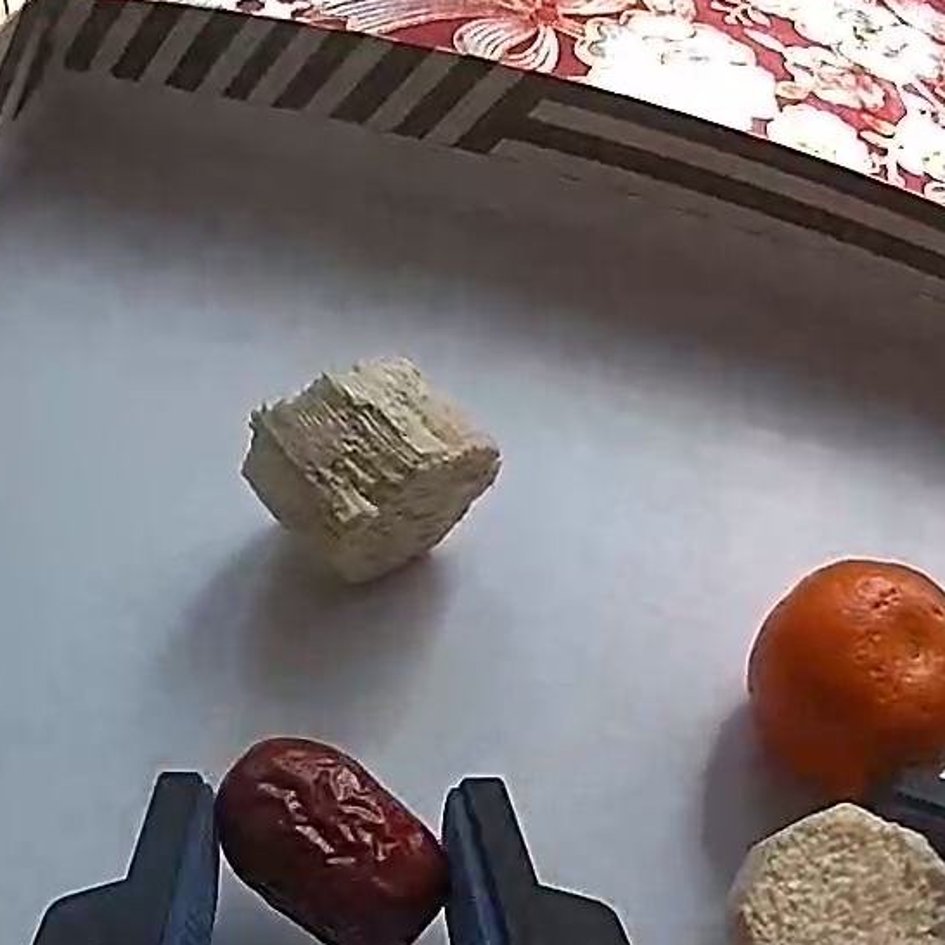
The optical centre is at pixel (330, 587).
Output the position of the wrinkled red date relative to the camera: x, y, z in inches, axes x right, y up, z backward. (0.0, -1.3, -4.3)
